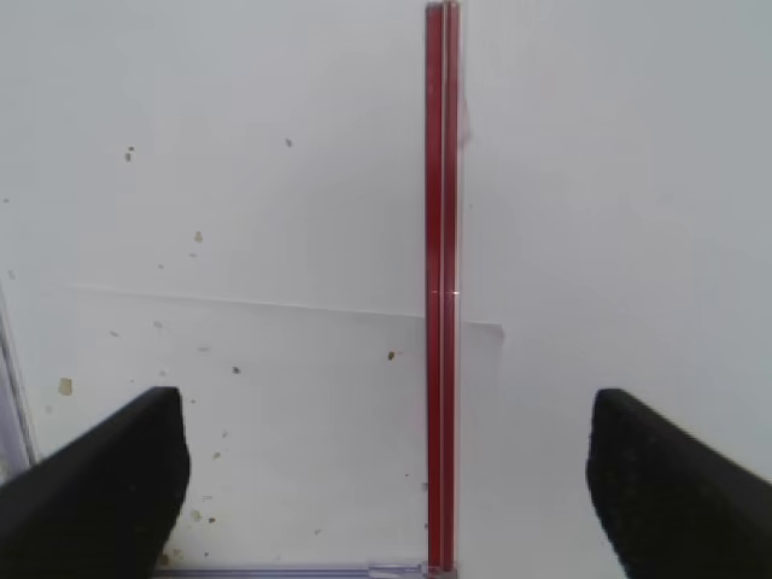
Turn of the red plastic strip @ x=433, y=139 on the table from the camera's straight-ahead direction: 5°
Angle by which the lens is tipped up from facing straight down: 19°
